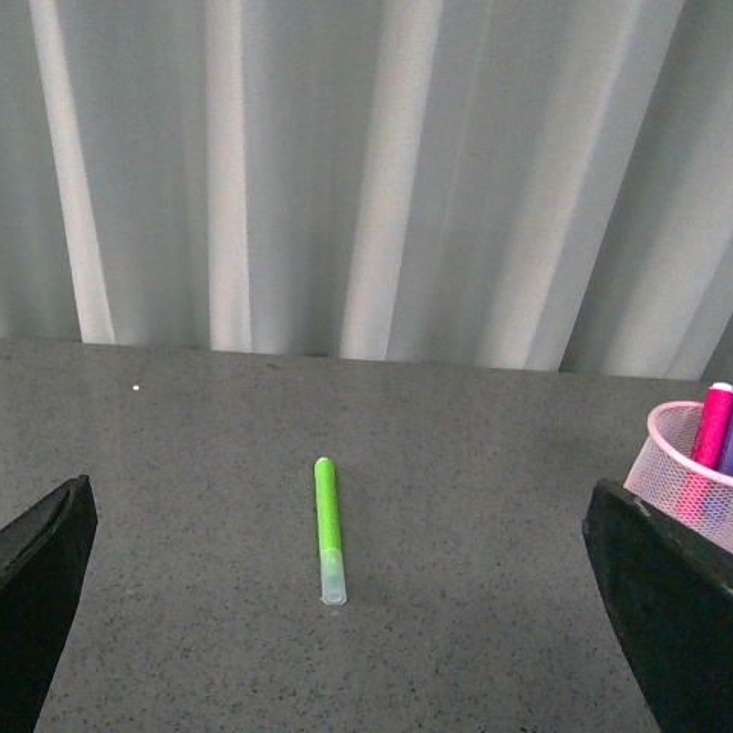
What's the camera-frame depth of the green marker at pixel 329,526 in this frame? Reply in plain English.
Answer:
The camera is 44.5 cm from the green marker at pixel 329,526.
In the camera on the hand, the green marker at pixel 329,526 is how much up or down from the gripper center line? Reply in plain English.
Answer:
Moving 24.8 cm down aligns it.
